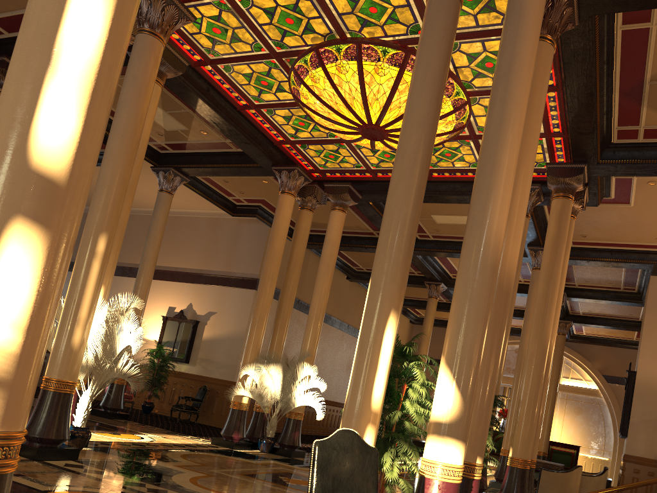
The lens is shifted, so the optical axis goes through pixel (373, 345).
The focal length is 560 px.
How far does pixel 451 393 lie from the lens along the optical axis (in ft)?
15.3

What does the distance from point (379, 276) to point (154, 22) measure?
192 inches

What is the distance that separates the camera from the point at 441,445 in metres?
4.61

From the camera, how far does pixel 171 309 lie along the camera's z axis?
17046 millimetres

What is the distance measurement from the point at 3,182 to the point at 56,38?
1.80 feet

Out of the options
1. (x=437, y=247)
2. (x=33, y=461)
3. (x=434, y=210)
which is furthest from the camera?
(x=437, y=247)

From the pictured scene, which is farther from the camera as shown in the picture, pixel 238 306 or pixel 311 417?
pixel 311 417

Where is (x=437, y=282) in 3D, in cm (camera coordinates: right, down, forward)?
(216, -213, 1880)

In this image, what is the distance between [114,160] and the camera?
682cm

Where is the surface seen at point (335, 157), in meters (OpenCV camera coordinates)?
(-0.82, -3.88, 11.51)

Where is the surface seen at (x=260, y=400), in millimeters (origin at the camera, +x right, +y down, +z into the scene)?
(-2237, 1108, 11257)

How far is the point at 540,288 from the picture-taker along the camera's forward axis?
367 inches

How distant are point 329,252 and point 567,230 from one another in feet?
16.2

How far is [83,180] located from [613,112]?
8.23m

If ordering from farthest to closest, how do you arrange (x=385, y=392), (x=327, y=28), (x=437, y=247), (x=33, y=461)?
(x=437, y=247), (x=327, y=28), (x=33, y=461), (x=385, y=392)

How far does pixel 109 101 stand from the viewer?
215 cm

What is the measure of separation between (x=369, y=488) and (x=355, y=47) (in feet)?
21.3

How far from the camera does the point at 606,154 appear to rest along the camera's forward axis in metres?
9.21

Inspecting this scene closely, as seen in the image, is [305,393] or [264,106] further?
[305,393]

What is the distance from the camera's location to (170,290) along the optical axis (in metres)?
17.2

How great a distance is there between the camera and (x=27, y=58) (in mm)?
1956

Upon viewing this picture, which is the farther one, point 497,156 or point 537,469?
point 537,469

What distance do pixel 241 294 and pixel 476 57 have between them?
1027cm
